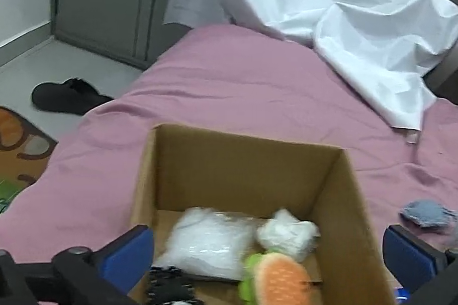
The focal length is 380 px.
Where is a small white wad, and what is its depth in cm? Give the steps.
Pixel: (287, 232)
Opposite edges: (262, 224), (313, 249)
Size in the image = sqrt((313 - 262)**2 + (249 - 224)**2) = 57 px
Real size ~ 4.7 cm
Distance = focal length * real size / size in the image = 380 * 4.7 / 57 = 31.3 cm
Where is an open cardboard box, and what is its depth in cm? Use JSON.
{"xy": [246, 157], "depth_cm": 29.6}
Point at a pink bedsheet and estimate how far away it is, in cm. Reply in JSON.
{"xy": [274, 86], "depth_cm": 53.5}
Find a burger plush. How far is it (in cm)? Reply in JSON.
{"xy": [279, 290], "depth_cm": 25.3}
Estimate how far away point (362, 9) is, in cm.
72.7
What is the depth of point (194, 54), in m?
0.554
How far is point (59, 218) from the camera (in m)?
0.279
